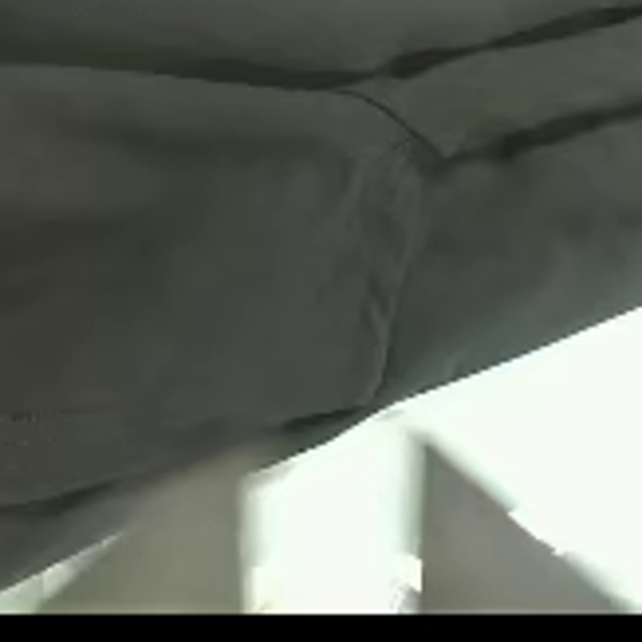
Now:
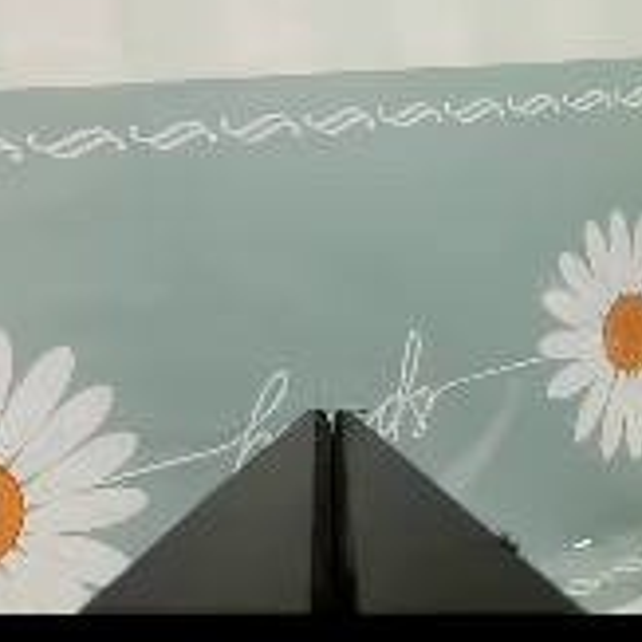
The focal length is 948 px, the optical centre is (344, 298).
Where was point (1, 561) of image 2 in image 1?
out of view
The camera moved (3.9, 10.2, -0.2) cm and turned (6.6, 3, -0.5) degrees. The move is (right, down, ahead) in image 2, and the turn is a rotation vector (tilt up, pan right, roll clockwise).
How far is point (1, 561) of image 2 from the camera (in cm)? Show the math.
Match in image 1: out of view, so can't triangulate
Estimated depth: about 30.0 cm
